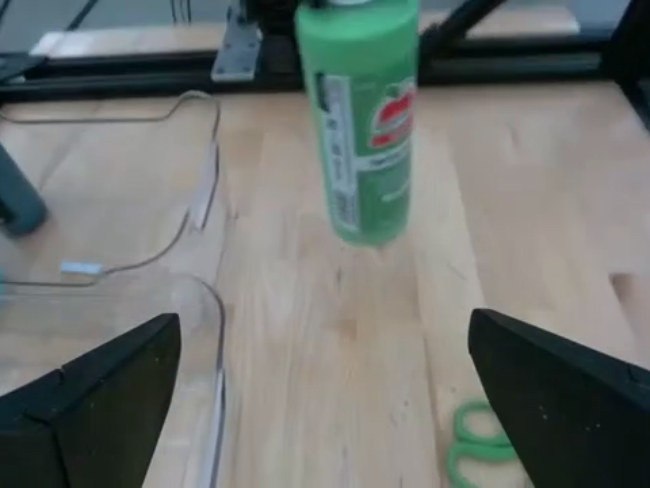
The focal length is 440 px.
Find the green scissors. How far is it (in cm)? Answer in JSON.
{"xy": [489, 449], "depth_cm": 26.0}
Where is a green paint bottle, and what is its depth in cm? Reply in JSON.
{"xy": [356, 35], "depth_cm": 16.5}
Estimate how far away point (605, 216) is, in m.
0.361
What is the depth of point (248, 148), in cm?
46.3
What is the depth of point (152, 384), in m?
0.088
